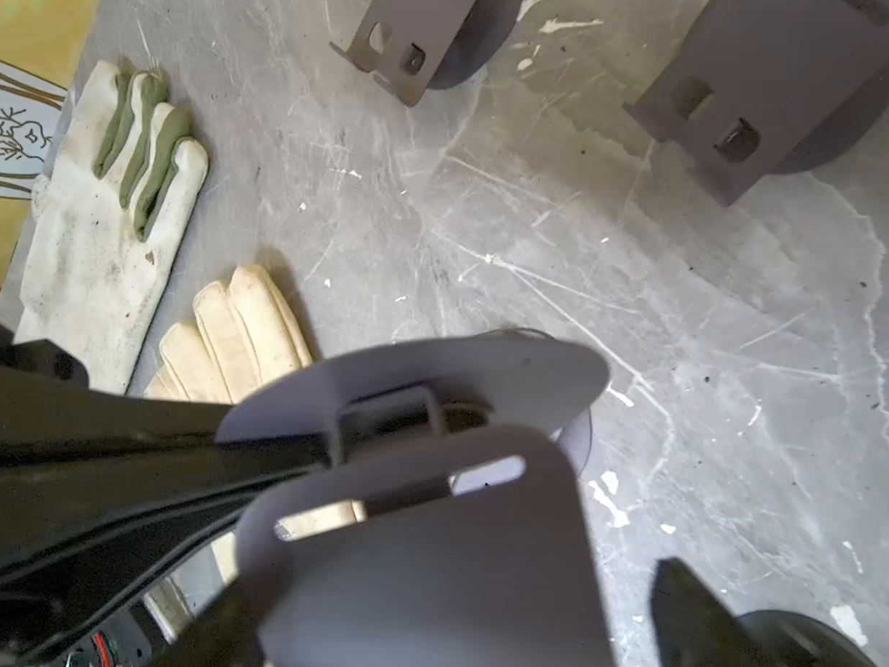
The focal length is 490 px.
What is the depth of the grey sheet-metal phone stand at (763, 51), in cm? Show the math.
Physical size ~ 7.9 cm
Edges: (710, 0), (856, 139)
Apparent size = sqrt((856 - 710)**2 + (139 - 0)**2) = 202 px
Distance = focal length * physical size / apparent size = 490 * 7.9 / 202 = 19.2 cm
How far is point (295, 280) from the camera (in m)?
0.317
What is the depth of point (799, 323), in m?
0.204
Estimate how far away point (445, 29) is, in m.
0.247
